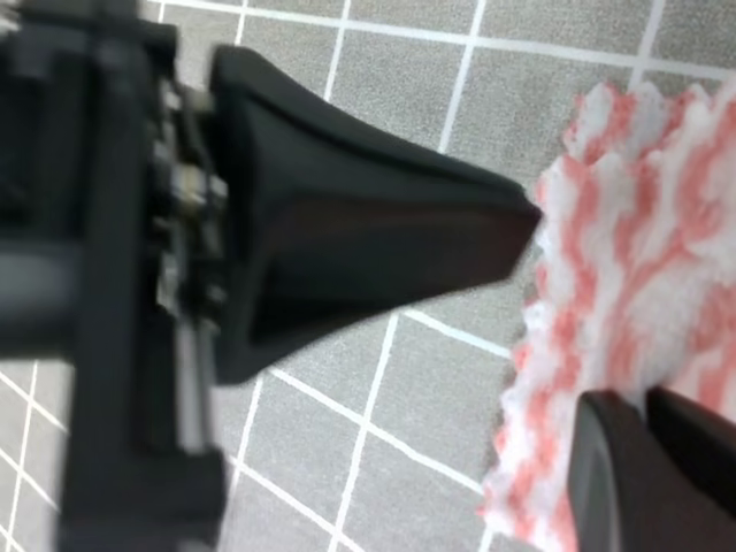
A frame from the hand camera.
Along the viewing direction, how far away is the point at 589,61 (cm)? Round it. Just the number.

17

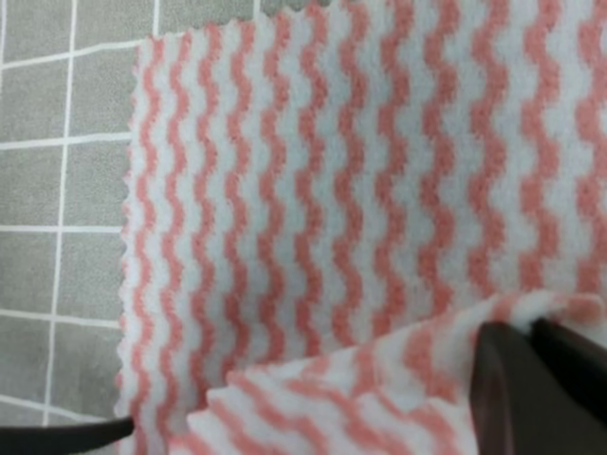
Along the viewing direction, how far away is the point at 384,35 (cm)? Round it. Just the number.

19

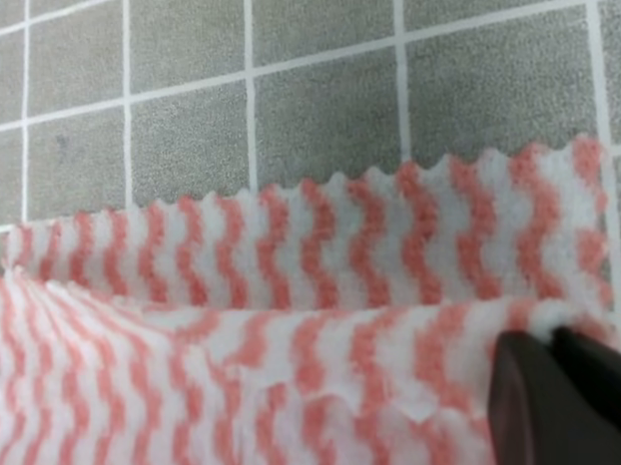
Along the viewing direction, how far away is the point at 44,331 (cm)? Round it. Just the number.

20

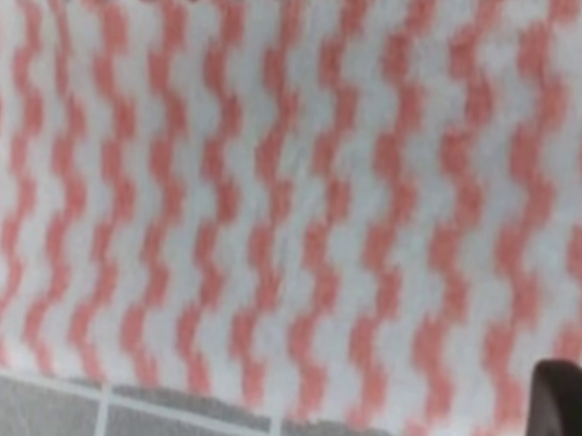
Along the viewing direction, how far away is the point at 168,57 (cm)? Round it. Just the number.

22

